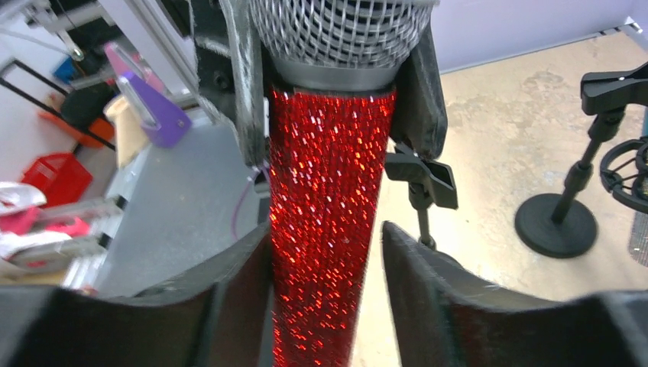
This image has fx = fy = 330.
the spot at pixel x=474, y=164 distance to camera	0.625 meters
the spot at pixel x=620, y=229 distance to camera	0.487 meters
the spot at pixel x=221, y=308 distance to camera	0.080 meters
